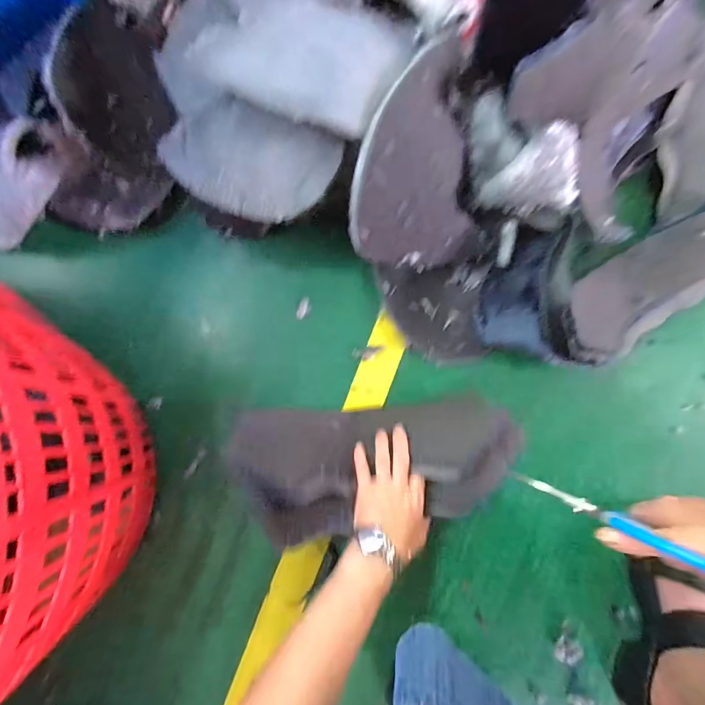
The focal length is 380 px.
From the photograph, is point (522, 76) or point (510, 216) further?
point (510, 216)

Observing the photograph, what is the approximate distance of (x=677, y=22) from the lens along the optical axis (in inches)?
16.57

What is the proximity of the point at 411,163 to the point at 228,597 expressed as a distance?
553 millimetres

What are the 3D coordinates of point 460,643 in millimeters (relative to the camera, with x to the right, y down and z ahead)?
(128, 345, 455)

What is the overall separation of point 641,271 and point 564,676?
496 mm

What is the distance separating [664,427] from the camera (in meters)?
0.487

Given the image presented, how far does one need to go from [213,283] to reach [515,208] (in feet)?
1.308

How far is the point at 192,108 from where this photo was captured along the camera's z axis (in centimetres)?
38.8

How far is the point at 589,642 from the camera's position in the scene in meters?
0.454

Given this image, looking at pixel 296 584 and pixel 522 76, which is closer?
pixel 522 76

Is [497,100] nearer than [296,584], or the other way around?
[497,100]

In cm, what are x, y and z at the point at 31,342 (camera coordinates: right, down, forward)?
(-31.6, -1.0, 37.8)

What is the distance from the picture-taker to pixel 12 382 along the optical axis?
29.5 cm

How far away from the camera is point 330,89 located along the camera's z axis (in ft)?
1.130

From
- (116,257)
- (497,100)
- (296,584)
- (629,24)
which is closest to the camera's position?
(629,24)

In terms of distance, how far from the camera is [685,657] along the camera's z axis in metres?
0.379

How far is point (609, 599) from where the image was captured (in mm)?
457

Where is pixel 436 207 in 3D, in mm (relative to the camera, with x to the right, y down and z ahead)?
(98, -168, 444)

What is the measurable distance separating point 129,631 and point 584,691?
0.566 metres

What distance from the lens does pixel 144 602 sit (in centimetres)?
50.5

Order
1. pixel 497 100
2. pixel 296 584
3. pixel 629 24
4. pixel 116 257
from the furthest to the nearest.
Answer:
pixel 116 257
pixel 296 584
pixel 497 100
pixel 629 24

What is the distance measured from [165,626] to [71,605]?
187 mm

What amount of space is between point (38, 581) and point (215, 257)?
0.394 metres
